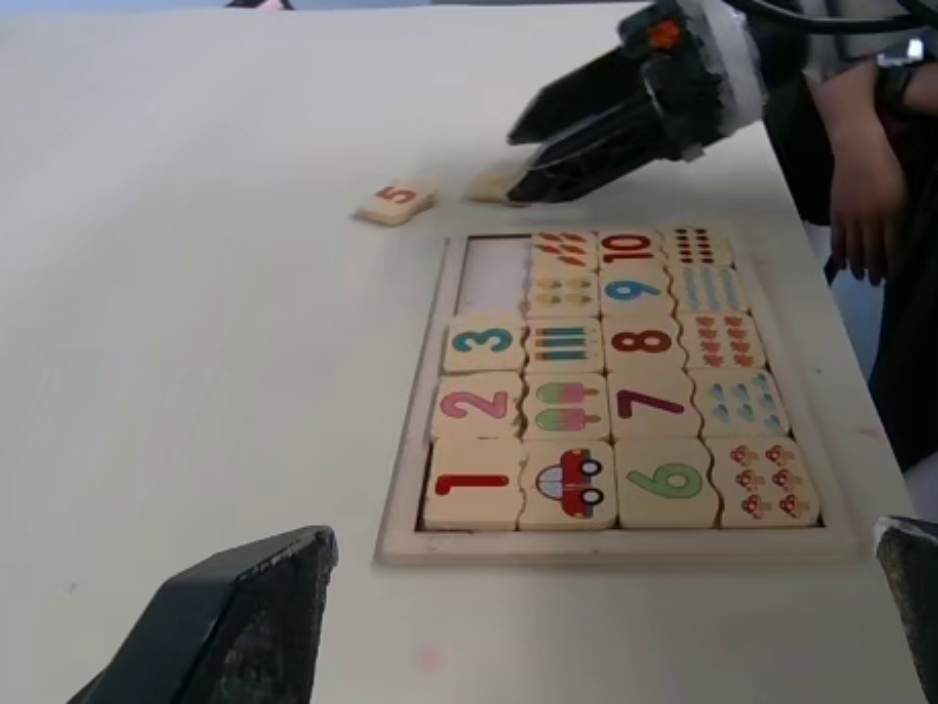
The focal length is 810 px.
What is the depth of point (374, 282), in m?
0.35
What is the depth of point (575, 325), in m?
0.31
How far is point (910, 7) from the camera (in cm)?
31.2
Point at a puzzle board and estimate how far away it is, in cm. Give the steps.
Position in the image: (610, 405)
Endpoints: (411, 398), (805, 392)
Size in pixels = √((805 - 411)² + (398 - 392)²) = 394 px
Real size ≈ 13.6 cm
Distance = focal length · real size / size in pixels = 810 · 13.6 / 394 = 28.0 cm
